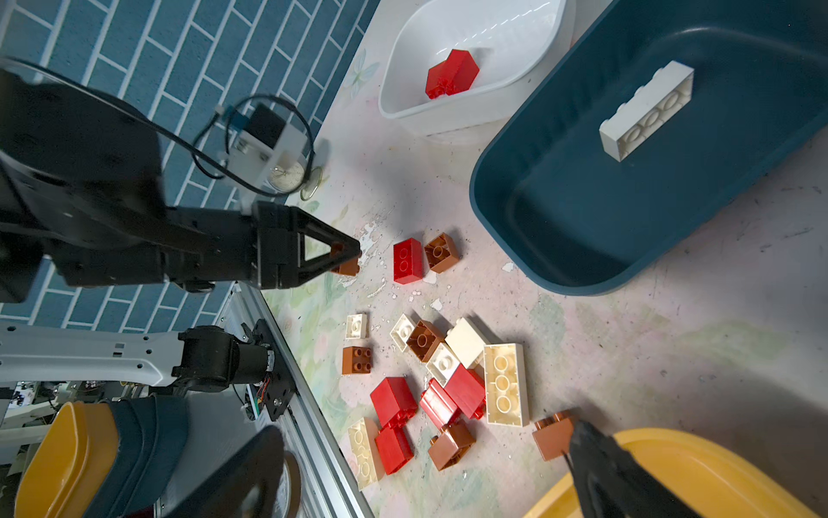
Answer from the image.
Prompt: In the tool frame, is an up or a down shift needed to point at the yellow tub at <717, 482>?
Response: For pointing at the yellow tub at <717, 482>, the required vertical shift in the end effector's frame is down.

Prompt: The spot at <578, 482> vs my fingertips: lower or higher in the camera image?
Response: The spot at <578, 482> is lower in the camera image.

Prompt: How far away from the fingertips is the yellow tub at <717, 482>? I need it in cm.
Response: It's 21.9 cm.

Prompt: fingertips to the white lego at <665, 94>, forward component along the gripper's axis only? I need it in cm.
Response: About 19.3 cm along the axis.

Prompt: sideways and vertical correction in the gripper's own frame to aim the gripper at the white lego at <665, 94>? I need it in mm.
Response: Move the gripper 191 mm to the right and 101 mm up.

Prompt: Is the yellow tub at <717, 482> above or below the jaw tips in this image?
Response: In the image, the yellow tub at <717, 482> is below the jaw tips.

